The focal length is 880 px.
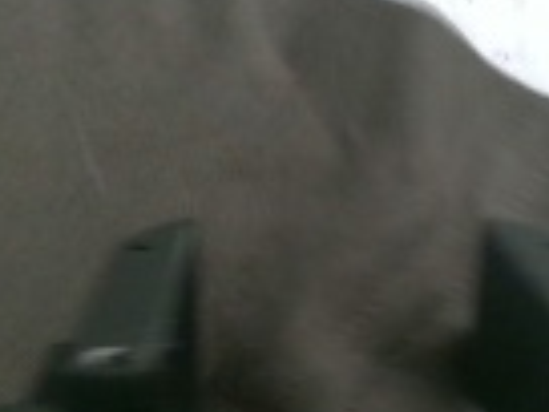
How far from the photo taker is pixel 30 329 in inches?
3.94

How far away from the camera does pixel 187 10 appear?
14.9cm

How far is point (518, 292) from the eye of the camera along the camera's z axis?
3.37 inches

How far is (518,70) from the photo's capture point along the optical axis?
140 mm

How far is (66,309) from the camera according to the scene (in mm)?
101

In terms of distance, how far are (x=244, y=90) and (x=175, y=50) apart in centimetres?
1.5

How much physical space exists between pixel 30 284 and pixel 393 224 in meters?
0.044

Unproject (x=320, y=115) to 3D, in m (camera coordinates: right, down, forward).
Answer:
(0.007, -0.014, 0.135)

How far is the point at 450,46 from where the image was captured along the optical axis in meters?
0.140

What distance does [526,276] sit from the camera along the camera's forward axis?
85mm

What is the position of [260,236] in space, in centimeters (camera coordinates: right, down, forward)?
(-0.2, 0.4, 10.6)

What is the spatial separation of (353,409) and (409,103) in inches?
1.74

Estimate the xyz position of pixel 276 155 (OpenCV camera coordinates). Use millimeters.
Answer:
(0, -7, 127)

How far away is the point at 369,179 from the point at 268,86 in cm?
3.3

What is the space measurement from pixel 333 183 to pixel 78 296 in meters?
0.037

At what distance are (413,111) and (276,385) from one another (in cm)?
4.5

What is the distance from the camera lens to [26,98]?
0.140 metres

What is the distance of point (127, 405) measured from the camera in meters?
0.071
